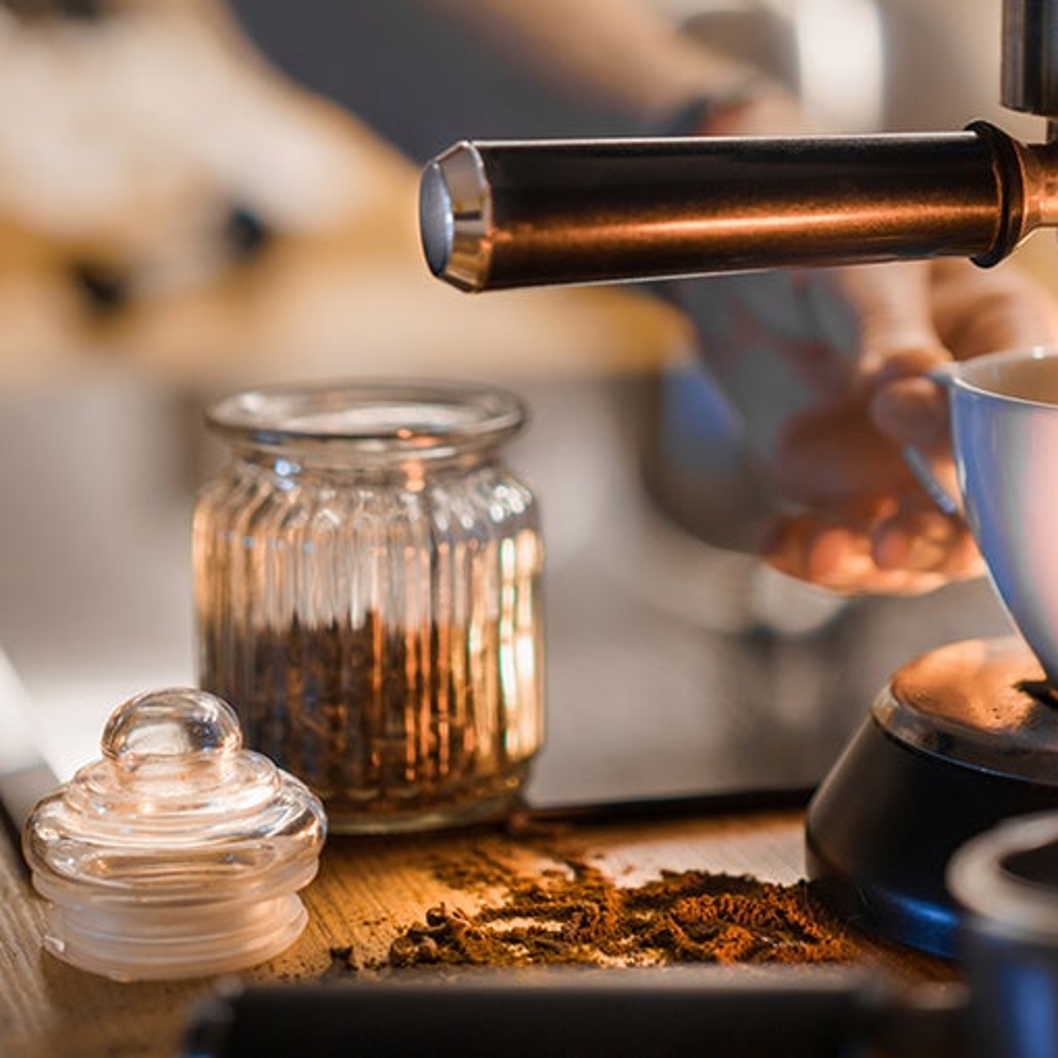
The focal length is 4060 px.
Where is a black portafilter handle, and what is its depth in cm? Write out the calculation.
Location: (589, 1019)
Edges: (192, 1019), (963, 1011)
Size in pixels = √((963 − 192)² + (1019 − 1011)²) = 771 px
True size ≈ 13.8 cm
Depth = focal length × true size / size in pixels = 4060 × 13.8 / 771 = 72.7 cm
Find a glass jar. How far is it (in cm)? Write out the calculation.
Location: (377, 597)
Edges: (327, 387), (427, 826)
Size in pixels = √((427 − 327)² + (826 − 387)²) = 450 px
True size ≈ 10.2 cm
Depth = focal length × true size / size in pixels = 4060 × 10.2 / 450 = 92.0 cm
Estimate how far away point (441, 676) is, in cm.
91.2
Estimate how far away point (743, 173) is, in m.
0.795
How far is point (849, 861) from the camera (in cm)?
84.6
